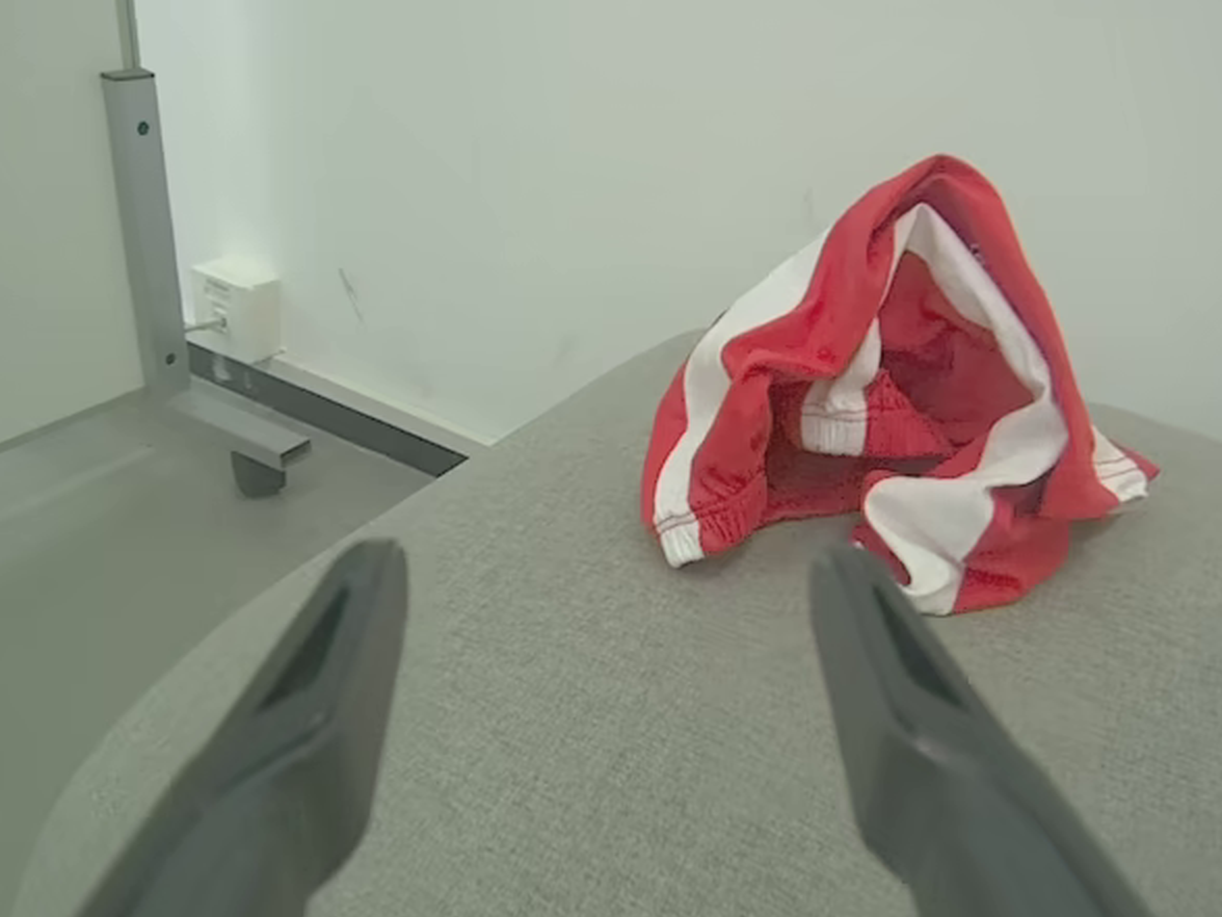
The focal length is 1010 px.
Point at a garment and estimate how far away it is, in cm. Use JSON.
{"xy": [869, 394], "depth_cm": 34.7}
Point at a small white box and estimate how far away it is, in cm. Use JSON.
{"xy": [242, 290], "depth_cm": 103.0}
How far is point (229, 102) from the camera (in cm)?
99.1
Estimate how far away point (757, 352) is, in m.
0.321
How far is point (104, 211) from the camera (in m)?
0.872
